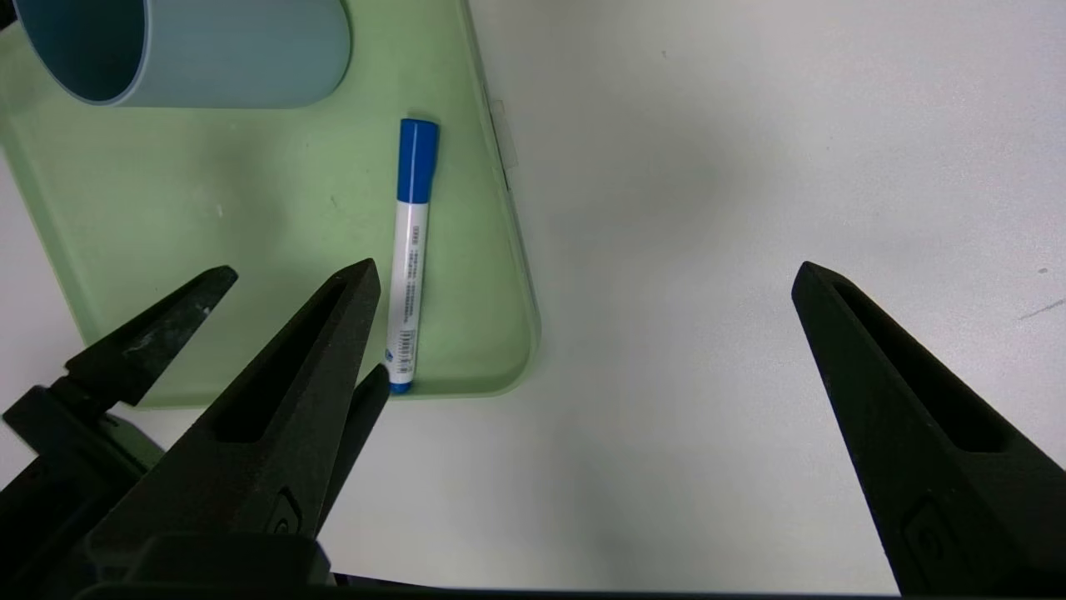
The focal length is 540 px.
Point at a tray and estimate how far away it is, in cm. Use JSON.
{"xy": [171, 192], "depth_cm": 34.4}
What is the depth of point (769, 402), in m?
0.237
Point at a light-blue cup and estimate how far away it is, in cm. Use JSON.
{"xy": [179, 59], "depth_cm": 18.5}
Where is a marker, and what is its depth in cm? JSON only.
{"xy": [420, 132], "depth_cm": 24.9}
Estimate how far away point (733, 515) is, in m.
0.258
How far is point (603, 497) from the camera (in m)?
0.284
